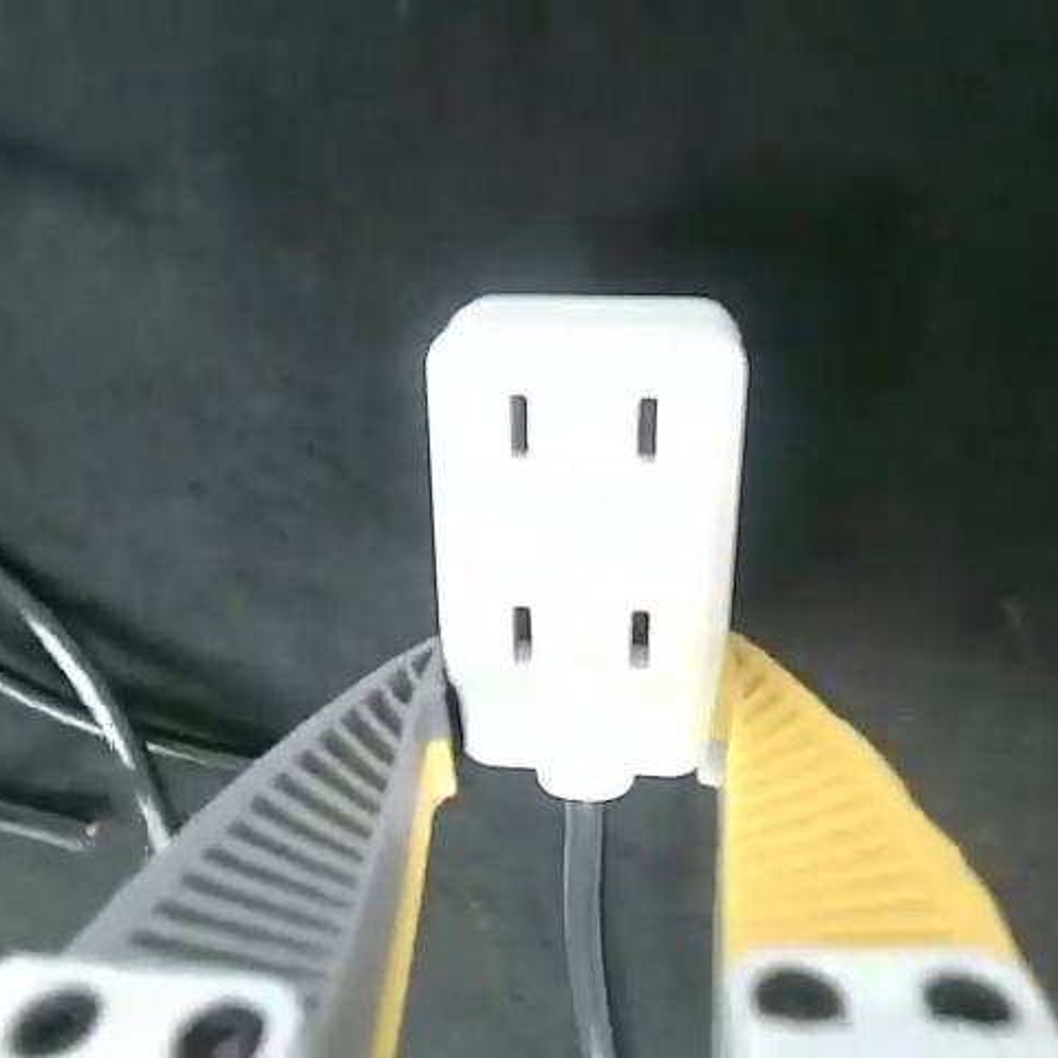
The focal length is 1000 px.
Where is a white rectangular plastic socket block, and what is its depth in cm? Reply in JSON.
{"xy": [583, 413], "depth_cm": 10.1}
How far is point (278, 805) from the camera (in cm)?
9.6
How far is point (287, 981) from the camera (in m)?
0.076
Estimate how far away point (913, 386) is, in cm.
11.9
